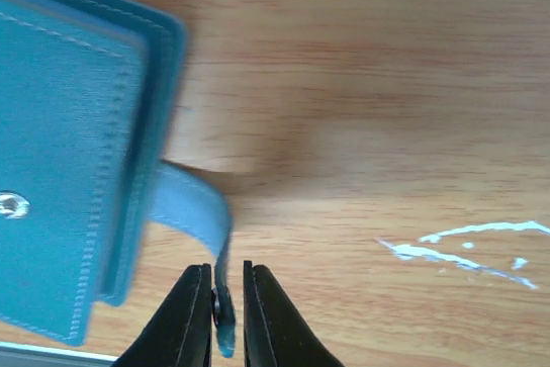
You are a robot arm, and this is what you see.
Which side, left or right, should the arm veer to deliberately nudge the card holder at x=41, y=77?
left
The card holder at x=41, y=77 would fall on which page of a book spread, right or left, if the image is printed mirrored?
right
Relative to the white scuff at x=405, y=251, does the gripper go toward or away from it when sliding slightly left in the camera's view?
away from
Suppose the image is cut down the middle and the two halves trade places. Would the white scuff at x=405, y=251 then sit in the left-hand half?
yes
